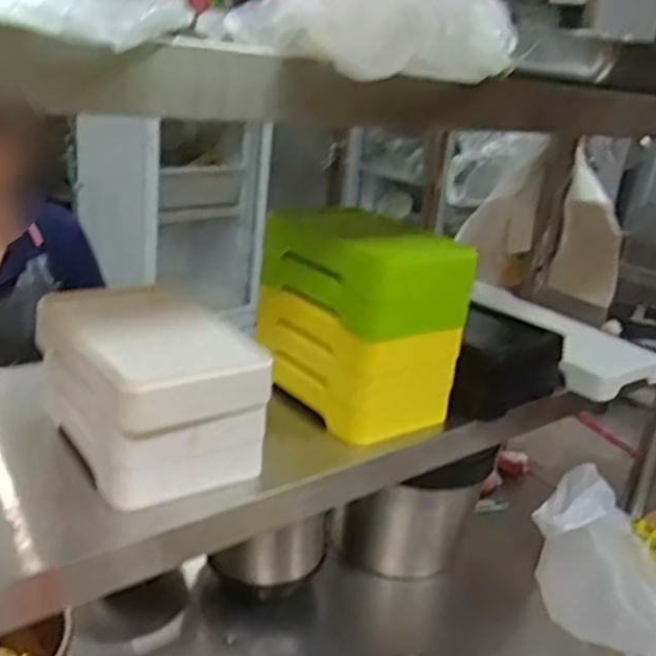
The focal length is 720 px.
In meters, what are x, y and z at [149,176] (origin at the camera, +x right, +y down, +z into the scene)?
(-0.667, -0.562, 2.737)

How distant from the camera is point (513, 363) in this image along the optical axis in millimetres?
776

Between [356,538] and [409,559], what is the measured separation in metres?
0.072

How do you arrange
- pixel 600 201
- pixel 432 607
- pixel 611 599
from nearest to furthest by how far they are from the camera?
pixel 611 599 → pixel 432 607 → pixel 600 201

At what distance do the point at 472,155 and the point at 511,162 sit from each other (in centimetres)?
6.3

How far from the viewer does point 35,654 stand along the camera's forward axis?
705 mm

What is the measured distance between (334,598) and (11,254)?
0.892m

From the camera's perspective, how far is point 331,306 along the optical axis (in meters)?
0.605

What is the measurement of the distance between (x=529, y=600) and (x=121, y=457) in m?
0.730

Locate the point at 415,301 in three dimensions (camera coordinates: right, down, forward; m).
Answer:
(0.071, -0.021, 0.587)

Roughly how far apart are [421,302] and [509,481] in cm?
66.5

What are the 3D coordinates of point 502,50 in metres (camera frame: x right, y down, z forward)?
(0.117, -0.185, 0.501)

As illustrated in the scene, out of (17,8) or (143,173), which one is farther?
(143,173)

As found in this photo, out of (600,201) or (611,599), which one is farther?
(600,201)

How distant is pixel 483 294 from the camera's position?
995 millimetres

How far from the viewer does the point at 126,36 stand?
32.8cm

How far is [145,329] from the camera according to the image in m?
0.515

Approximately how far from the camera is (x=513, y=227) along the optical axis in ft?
3.774

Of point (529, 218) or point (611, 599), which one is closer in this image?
point (611, 599)

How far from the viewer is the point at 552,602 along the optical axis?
0.837 m

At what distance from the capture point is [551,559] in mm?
821

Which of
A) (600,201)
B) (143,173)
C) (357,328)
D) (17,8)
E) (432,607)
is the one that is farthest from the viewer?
(143,173)

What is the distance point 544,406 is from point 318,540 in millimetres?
305
